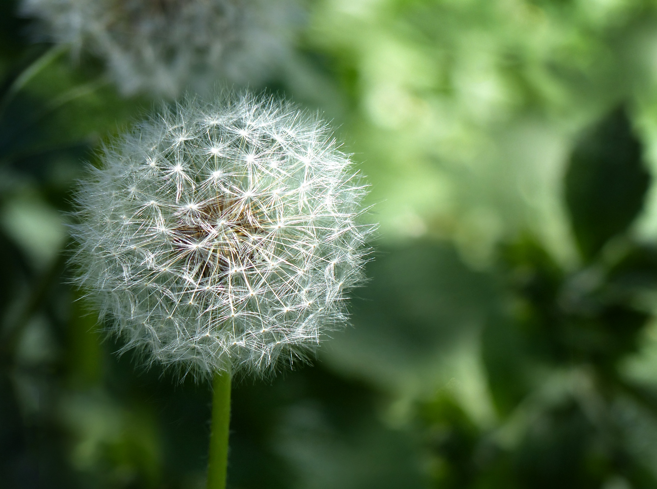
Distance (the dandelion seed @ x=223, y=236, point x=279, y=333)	2 cm
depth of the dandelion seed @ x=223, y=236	14 cm
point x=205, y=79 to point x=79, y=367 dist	7 cm
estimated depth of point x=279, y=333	14 cm
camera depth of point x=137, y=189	14 cm
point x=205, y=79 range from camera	20 cm
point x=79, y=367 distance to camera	20 cm
